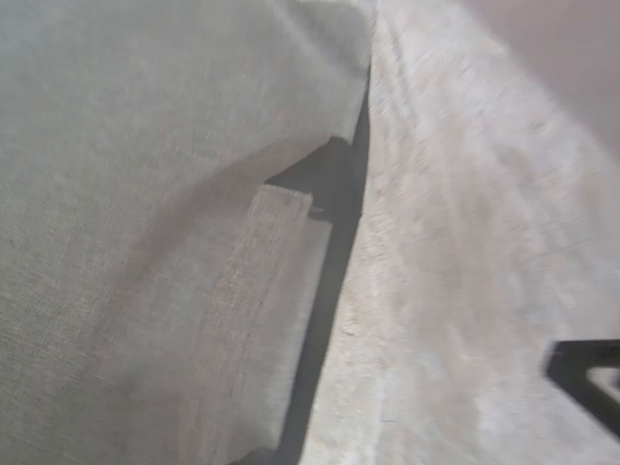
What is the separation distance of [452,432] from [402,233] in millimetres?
110

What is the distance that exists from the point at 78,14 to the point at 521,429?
1.095 ft

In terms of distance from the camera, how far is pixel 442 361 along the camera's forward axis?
23.7 centimetres

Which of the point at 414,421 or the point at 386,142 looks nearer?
the point at 414,421

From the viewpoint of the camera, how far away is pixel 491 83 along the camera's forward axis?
34.9cm

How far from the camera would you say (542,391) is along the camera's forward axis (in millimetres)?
255

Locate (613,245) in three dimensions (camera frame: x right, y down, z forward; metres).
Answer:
(0.202, 0.012, 0.328)

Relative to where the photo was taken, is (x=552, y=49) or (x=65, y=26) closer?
(x=65, y=26)

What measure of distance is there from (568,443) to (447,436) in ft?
0.247

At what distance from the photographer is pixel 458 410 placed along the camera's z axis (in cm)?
22.9

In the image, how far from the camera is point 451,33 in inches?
14.00

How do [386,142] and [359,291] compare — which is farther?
[386,142]

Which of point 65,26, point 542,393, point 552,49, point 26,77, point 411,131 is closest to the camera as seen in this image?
point 26,77

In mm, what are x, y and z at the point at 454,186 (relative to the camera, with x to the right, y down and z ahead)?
(91, -27, 293)

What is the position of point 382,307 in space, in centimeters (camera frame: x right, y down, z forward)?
(4.0, 4.2, 23.5)

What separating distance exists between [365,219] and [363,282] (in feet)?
0.131

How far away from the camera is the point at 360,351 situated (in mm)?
220

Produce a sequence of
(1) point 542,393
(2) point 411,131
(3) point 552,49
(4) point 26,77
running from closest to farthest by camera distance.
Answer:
(4) point 26,77, (1) point 542,393, (2) point 411,131, (3) point 552,49

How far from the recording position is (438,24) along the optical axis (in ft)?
1.165

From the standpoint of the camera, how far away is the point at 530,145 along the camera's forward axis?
0.336 m

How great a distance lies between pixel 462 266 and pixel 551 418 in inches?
3.63

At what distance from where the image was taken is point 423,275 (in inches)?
10.06

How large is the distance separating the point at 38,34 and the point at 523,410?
0.335m
